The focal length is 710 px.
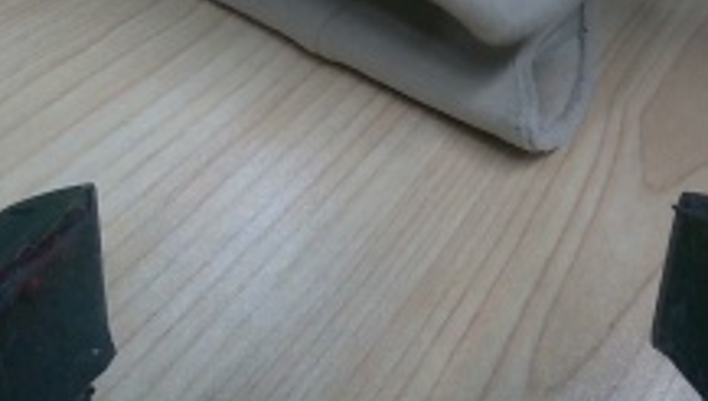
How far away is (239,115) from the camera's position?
16.1 centimetres

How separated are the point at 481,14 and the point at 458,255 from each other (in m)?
0.051

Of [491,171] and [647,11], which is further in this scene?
[647,11]

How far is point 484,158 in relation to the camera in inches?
6.30

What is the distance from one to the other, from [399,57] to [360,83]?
0.037ft

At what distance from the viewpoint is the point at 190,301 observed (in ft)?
0.425

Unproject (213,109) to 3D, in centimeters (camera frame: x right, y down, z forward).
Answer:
(-3.2, -2.1, 16.2)

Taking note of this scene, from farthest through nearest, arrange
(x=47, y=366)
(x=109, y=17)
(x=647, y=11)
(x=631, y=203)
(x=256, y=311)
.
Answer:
(x=647, y=11), (x=109, y=17), (x=631, y=203), (x=256, y=311), (x=47, y=366)

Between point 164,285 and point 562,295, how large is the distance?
76 mm

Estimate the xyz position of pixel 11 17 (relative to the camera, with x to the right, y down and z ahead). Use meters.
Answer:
(-0.087, -0.047, 0.176)

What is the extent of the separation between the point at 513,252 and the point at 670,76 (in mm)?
75

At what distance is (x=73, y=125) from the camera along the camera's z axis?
0.154 metres

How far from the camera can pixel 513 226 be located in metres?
0.148

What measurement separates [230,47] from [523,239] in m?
0.086

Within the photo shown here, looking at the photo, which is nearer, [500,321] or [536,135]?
[500,321]

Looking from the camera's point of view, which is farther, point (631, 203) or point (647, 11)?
point (647, 11)

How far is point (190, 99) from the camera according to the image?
16.3 cm

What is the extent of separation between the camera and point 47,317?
7.6cm

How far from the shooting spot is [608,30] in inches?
7.63

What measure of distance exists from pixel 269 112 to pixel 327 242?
0.039 m

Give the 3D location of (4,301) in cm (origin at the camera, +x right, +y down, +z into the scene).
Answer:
(-3.4, 1.0, 6.8)

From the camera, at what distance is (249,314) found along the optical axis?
129 millimetres

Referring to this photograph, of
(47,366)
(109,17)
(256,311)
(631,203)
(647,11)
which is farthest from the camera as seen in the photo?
(647,11)
